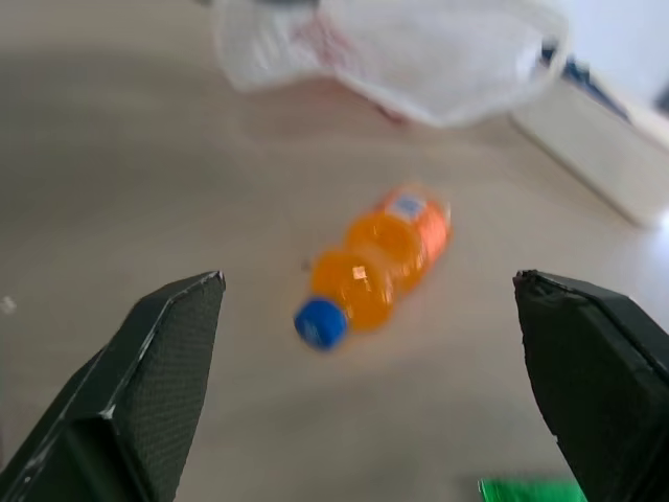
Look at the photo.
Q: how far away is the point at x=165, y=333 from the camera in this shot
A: It's roughly 6.9 cm from the lens.
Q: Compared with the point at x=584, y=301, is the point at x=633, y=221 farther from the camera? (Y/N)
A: Y.
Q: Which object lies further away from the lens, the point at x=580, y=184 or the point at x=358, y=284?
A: Looks like the point at x=580, y=184.
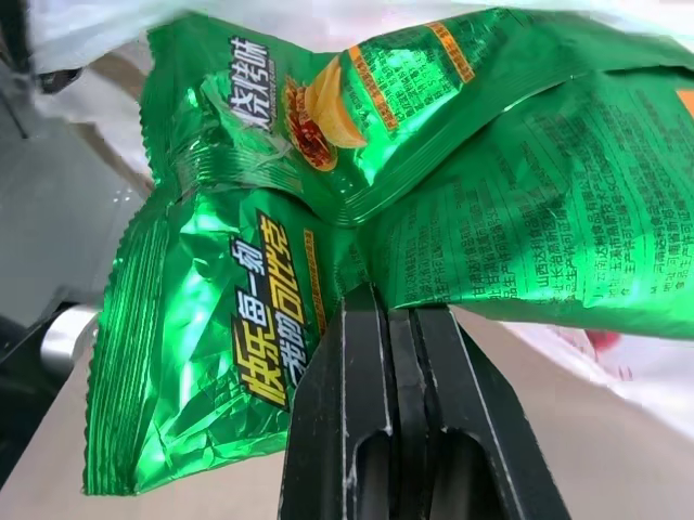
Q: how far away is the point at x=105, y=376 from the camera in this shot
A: It's roughly 8.1 cm from the lens.
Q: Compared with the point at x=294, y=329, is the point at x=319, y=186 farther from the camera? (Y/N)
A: Y.
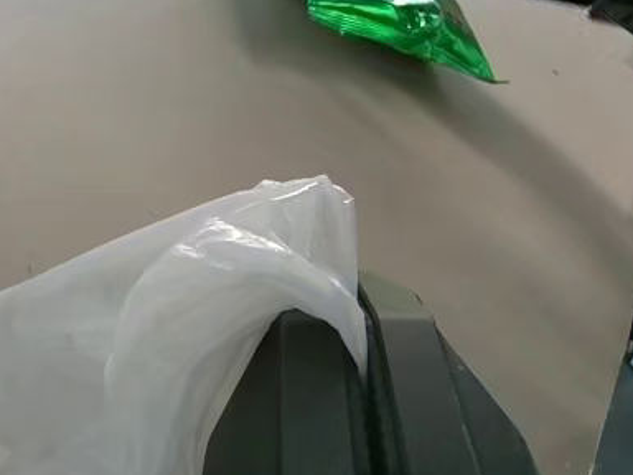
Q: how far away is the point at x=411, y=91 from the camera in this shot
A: It's roughly 38.1 cm from the lens.
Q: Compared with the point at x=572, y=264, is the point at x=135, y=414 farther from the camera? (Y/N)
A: N.
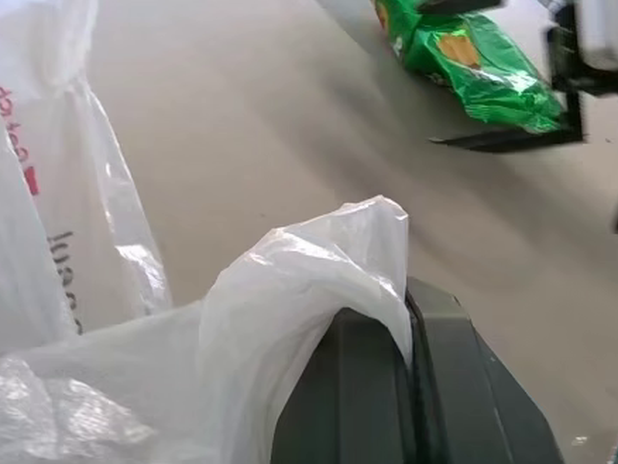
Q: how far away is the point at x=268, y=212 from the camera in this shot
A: It's roughly 26.2 cm from the lens.
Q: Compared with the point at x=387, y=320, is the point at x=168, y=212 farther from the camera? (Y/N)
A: Y.
